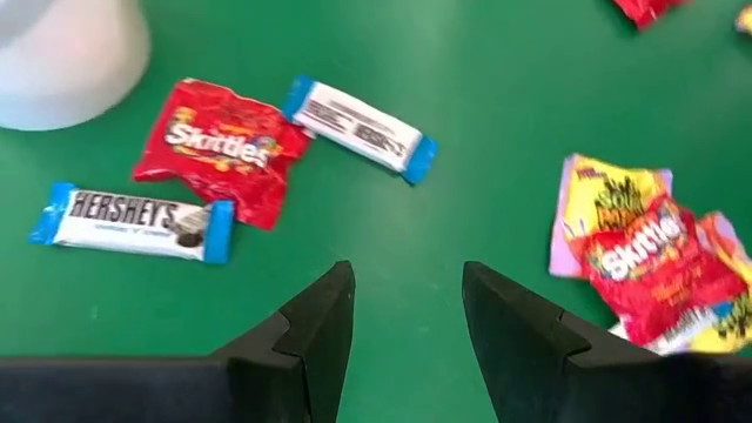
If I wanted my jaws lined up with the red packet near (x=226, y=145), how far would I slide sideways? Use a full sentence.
Lining my fingers up with the red packet near (x=226, y=145) takes a sideways move of 96 mm to the left.

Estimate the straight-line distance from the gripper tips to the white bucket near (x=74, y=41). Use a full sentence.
From the end effector fingertips to the white bucket it is 185 mm.

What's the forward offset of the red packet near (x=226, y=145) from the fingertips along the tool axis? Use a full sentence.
Measured along the approach axis, the fingertips are short of the red packet near (x=226, y=145) by 116 mm.

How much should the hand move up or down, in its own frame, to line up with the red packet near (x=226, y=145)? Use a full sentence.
In the gripper frame, the vertical correction needed to align with the red packet near (x=226, y=145) is 19 mm up.

